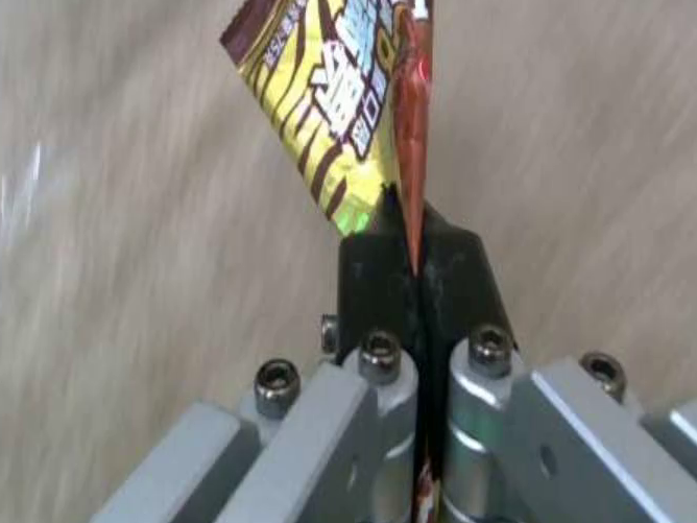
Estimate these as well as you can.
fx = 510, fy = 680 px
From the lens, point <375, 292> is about 11 centimetres away.
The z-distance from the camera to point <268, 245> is 24 centimetres.
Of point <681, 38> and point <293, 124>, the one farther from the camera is point <681, 38>.
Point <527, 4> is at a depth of 25 centimetres.
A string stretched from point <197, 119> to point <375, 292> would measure 21 centimetres.
